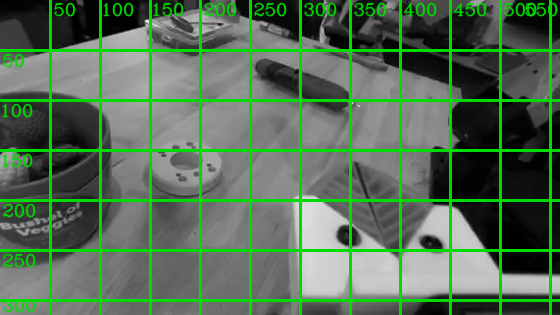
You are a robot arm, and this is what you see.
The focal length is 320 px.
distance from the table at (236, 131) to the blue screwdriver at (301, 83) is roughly 192 mm
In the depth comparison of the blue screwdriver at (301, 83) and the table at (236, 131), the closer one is the table.
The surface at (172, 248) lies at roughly 317 mm from the camera.
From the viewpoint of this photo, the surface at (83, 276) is 277 mm away.
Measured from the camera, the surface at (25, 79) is 498 mm away.
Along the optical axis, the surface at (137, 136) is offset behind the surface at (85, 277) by 165 mm.
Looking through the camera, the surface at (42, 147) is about 289 mm away.
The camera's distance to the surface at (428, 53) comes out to 1810 mm.
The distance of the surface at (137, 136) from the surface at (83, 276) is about 214 mm.
